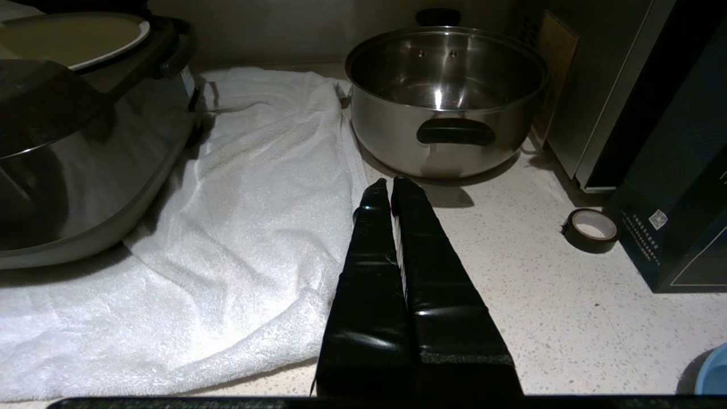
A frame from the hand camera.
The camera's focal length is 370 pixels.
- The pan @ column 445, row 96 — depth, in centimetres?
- 56.2 centimetres.
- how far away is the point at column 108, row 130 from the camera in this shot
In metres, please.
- 0.329 metres.
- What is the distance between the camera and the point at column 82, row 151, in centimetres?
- 30.6 centimetres.
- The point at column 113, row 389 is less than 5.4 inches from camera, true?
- No.
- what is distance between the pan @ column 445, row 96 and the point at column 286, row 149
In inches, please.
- 10.0 inches.
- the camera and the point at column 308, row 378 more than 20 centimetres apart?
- Yes.
